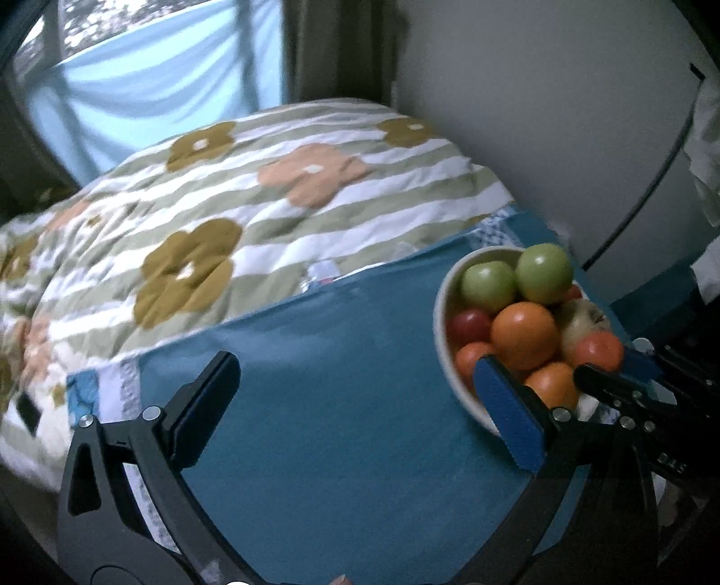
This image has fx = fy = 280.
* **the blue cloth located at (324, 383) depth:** 21.1 centimeters.
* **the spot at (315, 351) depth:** 22.7 centimeters.
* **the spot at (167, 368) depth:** 20.3 centimeters.
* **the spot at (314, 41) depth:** 86.3 centimeters.
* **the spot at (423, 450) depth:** 17.9 centimeters.
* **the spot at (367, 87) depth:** 114.6 centimeters.
